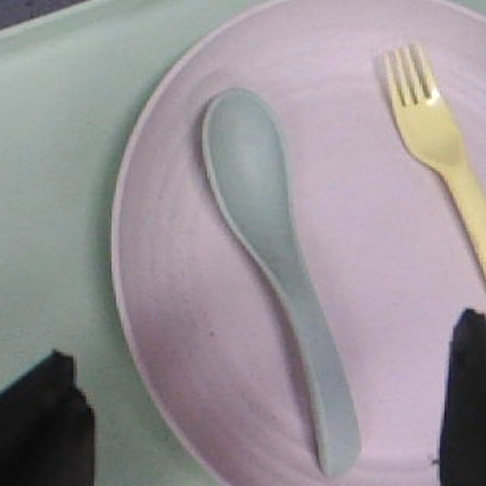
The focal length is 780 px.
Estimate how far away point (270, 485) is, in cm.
26.9
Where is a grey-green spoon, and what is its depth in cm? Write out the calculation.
Pixel: (244, 145)
Endpoints: (227, 91), (330, 475)
Apparent size = √((330 - 227)² + (475 - 91)²) = 398 px
True size ≈ 14.6 cm
Distance = focal length · true size / apparent size = 780 · 14.6 / 398 = 28.6 cm
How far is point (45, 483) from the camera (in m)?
0.095
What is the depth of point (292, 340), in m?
0.296
